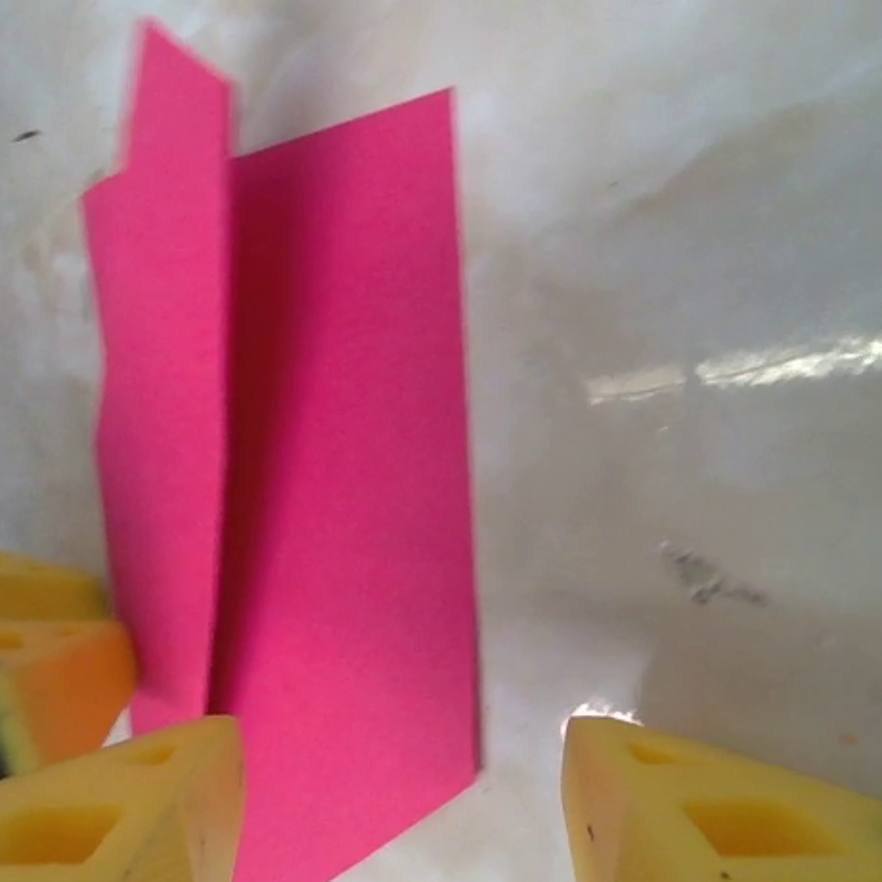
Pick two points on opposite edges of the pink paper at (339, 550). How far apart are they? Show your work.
True size ≈ 12.6 cm
Opposite edges: (325, 131), (351, 863)
Apparent size = √((351 − 325)² + (863 − 131)²) = 732 px
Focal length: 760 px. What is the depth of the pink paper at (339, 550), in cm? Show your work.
Distance from the camera = focal length × true size ÷ apparent size = 760 × 12.6 ÷ 732 = 13.1 cm
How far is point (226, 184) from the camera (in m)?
0.120
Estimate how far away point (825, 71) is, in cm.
7.4
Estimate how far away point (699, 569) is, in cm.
8.9
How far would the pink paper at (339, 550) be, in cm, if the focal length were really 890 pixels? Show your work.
Distance from the camera = focal length × true size ÷ apparent size = 890 × 12.6 ÷ 732 = 15.3 cm
